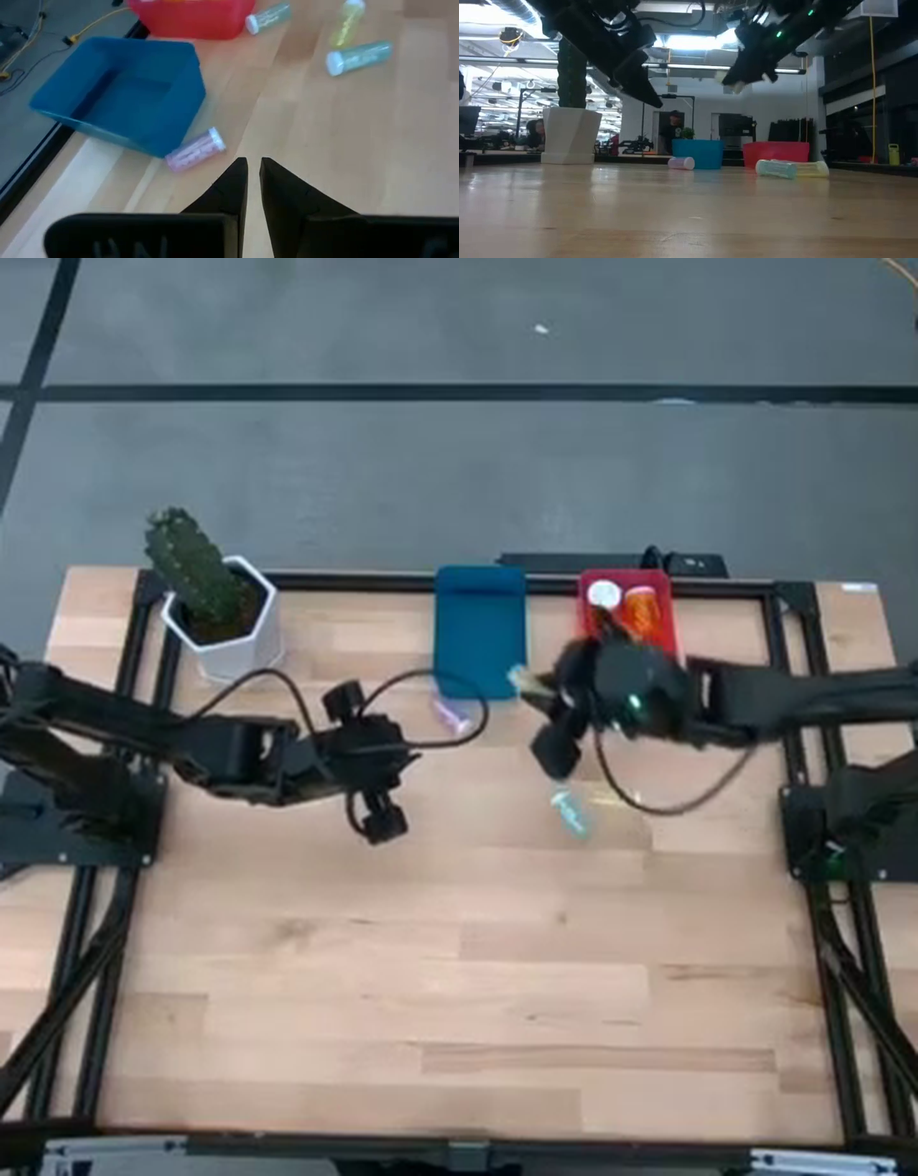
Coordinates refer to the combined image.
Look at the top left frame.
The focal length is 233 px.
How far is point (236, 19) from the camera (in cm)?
33.3
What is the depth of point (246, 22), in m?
0.343
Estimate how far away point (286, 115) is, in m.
0.261
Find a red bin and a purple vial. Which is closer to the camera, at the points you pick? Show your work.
Red bin: pixel (188, 19), depth ~ 34.2 cm
Purple vial: pixel (195, 150), depth ~ 24.1 cm
Compare the depths: 24.1 < 34.2
Closer to the camera: purple vial
